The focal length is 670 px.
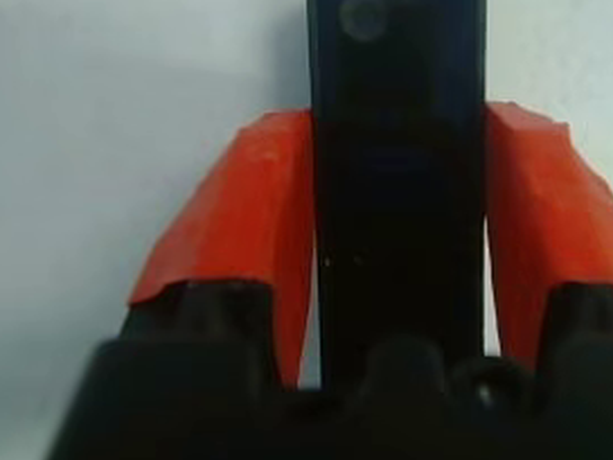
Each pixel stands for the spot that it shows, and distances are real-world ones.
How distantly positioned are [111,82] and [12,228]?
0.111 feet

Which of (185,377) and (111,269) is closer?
(185,377)

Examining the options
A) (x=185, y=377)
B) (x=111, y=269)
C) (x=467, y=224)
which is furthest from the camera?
(x=111, y=269)

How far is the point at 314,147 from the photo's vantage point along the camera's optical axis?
4.55 inches

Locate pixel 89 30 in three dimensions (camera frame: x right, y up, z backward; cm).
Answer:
(-3.9, 3.6, -12.5)

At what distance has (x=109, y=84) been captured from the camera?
0.128 m

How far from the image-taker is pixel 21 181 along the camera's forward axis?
0.133 m

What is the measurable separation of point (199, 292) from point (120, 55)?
0.224 feet

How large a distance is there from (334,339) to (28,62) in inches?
2.94

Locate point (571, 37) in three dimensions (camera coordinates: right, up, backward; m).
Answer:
(0.052, 0.038, -0.124)

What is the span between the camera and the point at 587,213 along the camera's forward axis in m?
0.081

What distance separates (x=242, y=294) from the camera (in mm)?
75

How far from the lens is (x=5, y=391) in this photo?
14.5cm

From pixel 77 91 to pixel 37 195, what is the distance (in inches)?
0.84

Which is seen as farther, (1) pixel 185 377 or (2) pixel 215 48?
(2) pixel 215 48

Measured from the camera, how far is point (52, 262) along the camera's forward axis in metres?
0.137

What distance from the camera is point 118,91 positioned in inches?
5.05

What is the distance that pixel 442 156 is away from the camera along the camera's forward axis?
0.370 ft

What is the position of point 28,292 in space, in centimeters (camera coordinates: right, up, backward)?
(-5.3, -1.2, -13.9)

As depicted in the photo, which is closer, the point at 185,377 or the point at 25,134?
the point at 185,377

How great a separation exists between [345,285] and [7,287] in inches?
2.62

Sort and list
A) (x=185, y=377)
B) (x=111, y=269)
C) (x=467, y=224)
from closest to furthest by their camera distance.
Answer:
(x=185, y=377) → (x=467, y=224) → (x=111, y=269)
